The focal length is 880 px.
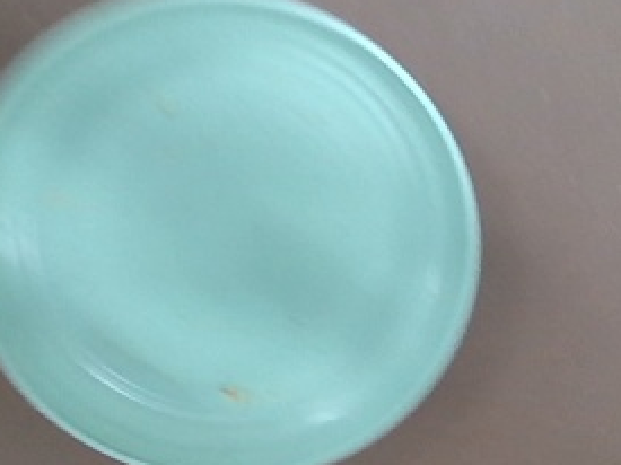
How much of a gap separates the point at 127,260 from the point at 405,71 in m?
0.133

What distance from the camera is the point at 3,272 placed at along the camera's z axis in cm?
34.4

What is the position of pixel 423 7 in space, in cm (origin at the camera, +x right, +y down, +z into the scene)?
(4.1, -8.3, 32.9)

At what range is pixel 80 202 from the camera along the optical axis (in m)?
0.346

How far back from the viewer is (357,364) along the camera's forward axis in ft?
1.205

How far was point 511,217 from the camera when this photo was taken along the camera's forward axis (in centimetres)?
35.5

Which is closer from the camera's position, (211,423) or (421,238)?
(421,238)

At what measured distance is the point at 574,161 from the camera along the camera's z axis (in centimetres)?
34.8

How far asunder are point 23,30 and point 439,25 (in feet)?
0.515

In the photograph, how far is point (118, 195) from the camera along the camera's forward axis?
346 millimetres

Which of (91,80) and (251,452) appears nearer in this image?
(91,80)

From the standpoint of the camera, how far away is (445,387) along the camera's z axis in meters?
0.377

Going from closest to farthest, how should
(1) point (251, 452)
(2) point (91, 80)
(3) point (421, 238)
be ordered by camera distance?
(2) point (91, 80)
(3) point (421, 238)
(1) point (251, 452)

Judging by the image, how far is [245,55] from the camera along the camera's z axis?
32.8cm

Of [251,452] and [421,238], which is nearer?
[421,238]

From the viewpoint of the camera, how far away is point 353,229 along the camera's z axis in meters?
0.351

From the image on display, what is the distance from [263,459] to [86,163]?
146 mm

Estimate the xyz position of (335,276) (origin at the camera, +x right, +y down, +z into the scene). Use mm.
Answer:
(9, 18, 357)

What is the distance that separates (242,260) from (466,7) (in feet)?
0.423

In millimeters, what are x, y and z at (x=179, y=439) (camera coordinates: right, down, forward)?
(-57, 90, 373)

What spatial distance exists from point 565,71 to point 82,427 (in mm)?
240

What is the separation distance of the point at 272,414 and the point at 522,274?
120 mm

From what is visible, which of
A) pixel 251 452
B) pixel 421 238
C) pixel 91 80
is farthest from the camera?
pixel 251 452
